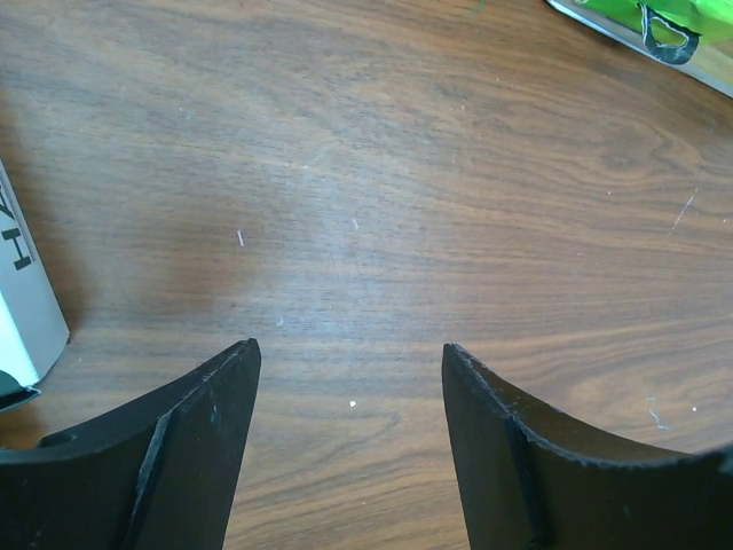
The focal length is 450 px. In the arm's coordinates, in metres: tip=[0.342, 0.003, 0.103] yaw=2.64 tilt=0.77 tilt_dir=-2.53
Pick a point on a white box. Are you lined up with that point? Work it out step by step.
White box: pixel (34, 332)
Where the gripper would land, going straight down: (286, 298)
Gap right in the picture ~ -0.096 m
Gap up in the picture ~ 0.005 m (as if seen from straight overhead; perspective puts the point's pixel below the landing spot)
Picture right, in the arm's axes = (cos(yaw), sin(yaw)) = (cos(2.64), sin(2.64)) = (-0.877, 0.481)
Picture up, in the arm's axes = (-sin(yaw), cos(yaw)) = (-0.481, -0.877)
Move = gap right * picture right + gap up * picture up = -0.096 * (-0.877, 0.481) + 0.005 * (-0.481, -0.877) = (0.082, -0.051) m
Target = tip + move = (0.342, 0.003) + (0.082, -0.051) = (0.424, -0.048) m
Distance to move = sqrt(0.082**2 + (-0.051)**2) = 0.097 m
Lined up (within 0.02 m)? 0.097 >= 0.02, so no
